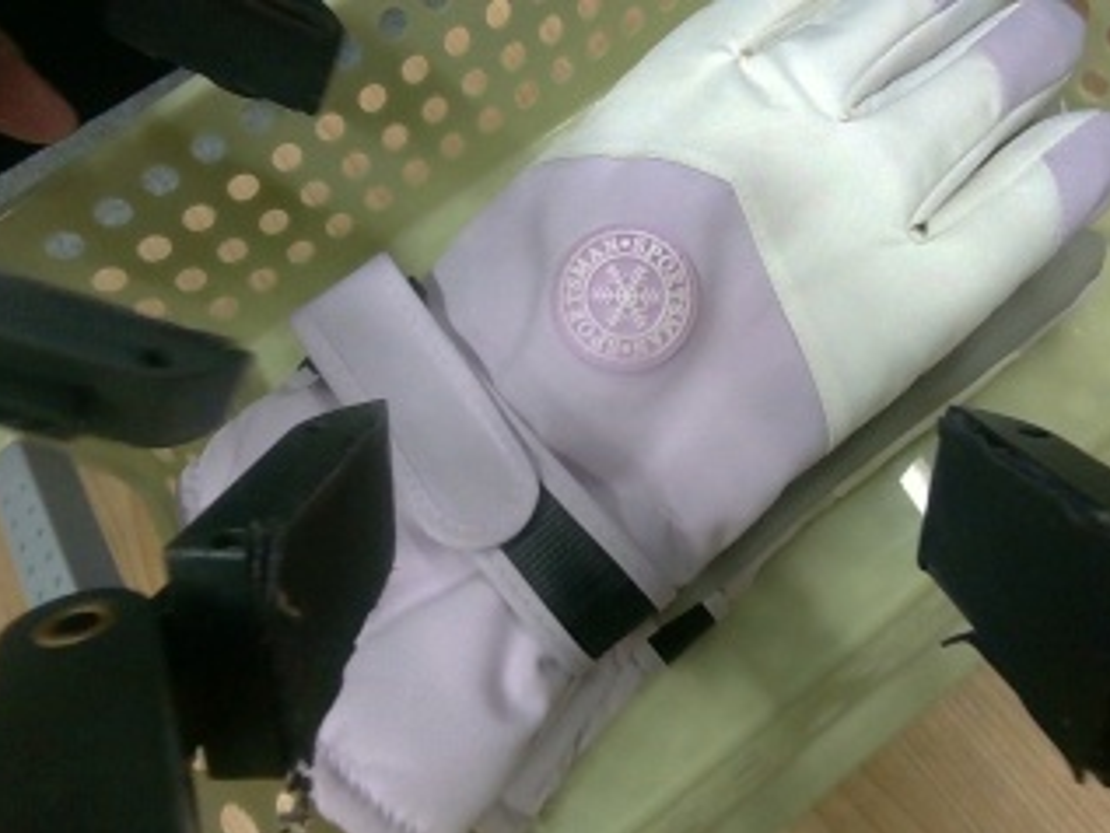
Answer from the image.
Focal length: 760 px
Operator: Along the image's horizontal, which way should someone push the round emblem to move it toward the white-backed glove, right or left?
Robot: Right.
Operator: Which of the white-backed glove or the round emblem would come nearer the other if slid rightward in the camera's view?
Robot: The round emblem.
